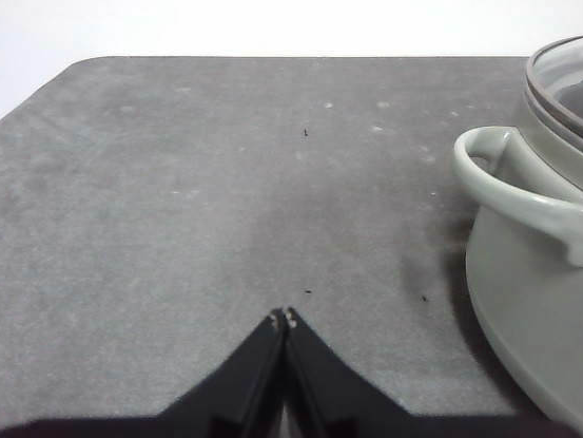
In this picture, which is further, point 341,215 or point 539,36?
point 539,36

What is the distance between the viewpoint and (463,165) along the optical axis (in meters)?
0.195

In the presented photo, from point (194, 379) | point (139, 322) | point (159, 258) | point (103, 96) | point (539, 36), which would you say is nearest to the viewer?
point (194, 379)

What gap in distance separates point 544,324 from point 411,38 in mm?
617

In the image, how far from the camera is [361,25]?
2.367 feet

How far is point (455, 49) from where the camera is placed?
2.430 feet

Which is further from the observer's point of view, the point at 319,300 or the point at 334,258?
the point at 334,258

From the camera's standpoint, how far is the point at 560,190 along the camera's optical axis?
185mm

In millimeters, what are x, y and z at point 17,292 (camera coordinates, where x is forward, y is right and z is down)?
(306, -176, 48)

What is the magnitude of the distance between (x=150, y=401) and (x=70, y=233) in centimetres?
17.2

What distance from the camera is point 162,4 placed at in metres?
0.702

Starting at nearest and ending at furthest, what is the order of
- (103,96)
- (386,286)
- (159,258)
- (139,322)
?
(139,322) < (386,286) < (159,258) < (103,96)

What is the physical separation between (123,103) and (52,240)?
0.913 ft

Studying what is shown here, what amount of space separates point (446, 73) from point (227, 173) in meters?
0.388

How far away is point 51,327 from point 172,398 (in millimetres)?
94

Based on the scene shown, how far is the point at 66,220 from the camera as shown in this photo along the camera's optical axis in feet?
1.229

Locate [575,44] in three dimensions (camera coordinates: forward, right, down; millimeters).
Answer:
(267, 155, -95)

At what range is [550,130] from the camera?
198 mm

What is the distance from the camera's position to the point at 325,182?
1.391 ft

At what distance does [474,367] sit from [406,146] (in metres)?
0.272

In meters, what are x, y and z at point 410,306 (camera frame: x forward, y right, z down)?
(0.296, 0.073, 0.054)

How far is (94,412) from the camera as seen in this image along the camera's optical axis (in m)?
0.236

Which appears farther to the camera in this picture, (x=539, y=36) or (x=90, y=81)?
(x=539, y=36)
